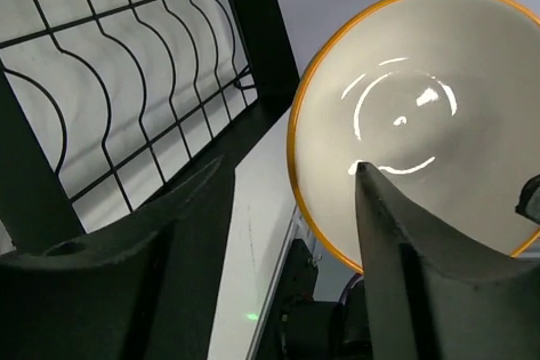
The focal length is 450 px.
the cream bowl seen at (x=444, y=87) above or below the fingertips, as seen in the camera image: above
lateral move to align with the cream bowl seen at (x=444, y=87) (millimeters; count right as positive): +57
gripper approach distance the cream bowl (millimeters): 38
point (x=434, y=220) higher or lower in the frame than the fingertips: lower
